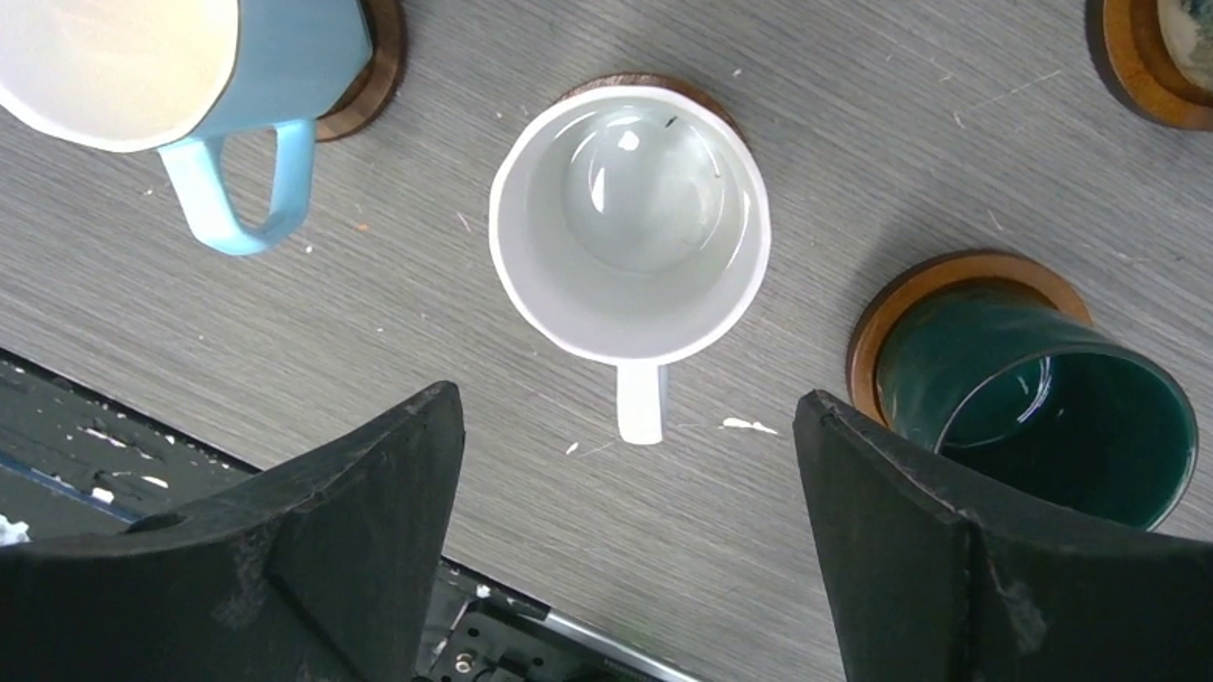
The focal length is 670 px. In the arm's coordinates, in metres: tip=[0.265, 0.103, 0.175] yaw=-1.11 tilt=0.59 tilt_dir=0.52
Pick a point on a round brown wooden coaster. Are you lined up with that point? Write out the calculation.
Round brown wooden coaster: at (980, 266)
Going straight down, the gripper lands at: (647, 260)
Gap right in the image ≈ 0.146 m
Gap up in the image ≈ -0.001 m
Image right, in the arm's axes = (cos(yaw), sin(yaw)) = (cos(-1.11), sin(-1.11)) = (0.445, -0.896)
Image up, in the arm's axes = (-sin(yaw), cos(yaw)) = (0.896, 0.445)
Move = gap right · image right + gap up · image up = 0.146 · (0.445, -0.896) + (-0.001) · (0.896, 0.445) = (0.064, -0.131) m
Target = tip + move = (0.265, 0.103) + (0.064, -0.131) = (0.329, -0.028) m
Length of the move = √(0.064² + (-0.131)²) = 0.146 m
Lined up (within 0.02 m)? 0.146 ≥ 0.02, so no
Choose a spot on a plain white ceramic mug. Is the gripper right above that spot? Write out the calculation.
Plain white ceramic mug: at (628, 199)
Going straight down, the gripper lands at: (647, 260)
Gap right in the image ≈ -0.009 m
Gap up in the image ≈ 0.027 m
Image right, in the arm's axes = (cos(yaw), sin(yaw)) = (cos(-1.11), sin(-1.11)) = (0.445, -0.896)
Image up, in the arm's axes = (-sin(yaw), cos(yaw)) = (0.896, 0.445)
Move = gap right · image right + gap up · image up = -0.009 · (0.445, -0.896) + 0.027 · (0.896, 0.445) = (0.020, 0.020) m
Target = tip + move = (0.265, 0.103) + (0.020, 0.020) = (0.285, 0.123) m
Length of the move = √(0.020² + 0.020²) = 0.028 m
Lined up (within 0.02 m)? 0.028 ≥ 0.02, so no
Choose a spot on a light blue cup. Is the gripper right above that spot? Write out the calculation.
Light blue cup: at (185, 41)
Going straight down, the gripper lands at: (647, 260)
Gap right in the image ≈ -0.122 m
Gap up in the image ≈ 0.082 m
Image right, in the arm's axes = (cos(yaw), sin(yaw)) = (cos(-1.11), sin(-1.11)) = (0.445, -0.896)
Image up, in the arm's axes = (-sin(yaw), cos(yaw)) = (0.896, 0.445)
Move = gap right · image right + gap up · image up = -0.122 · (0.445, -0.896) + 0.082 · (0.896, 0.445) = (0.019, 0.146) m
Target = tip + move = (0.265, 0.103) + (0.019, 0.146) = (0.284, 0.249) m
Length of the move = √(0.019² + 0.146²) = 0.147 m
Lined up (within 0.02 m)? 0.147 ≥ 0.02, so no
